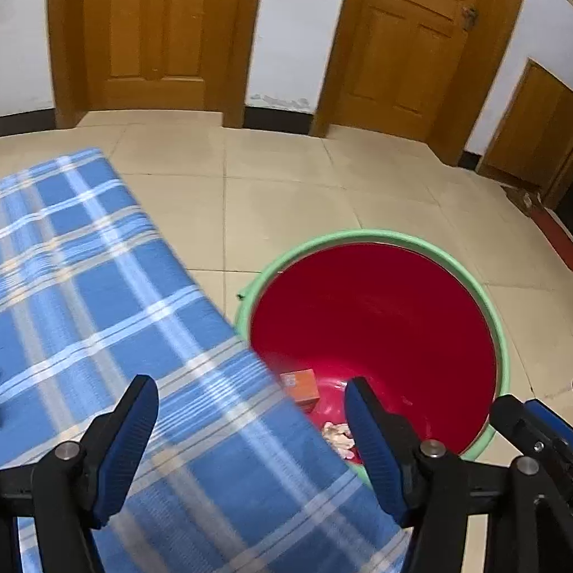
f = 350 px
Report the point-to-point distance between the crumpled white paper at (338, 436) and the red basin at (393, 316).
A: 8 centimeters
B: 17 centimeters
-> B
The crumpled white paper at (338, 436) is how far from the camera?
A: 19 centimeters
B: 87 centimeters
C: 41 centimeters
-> C
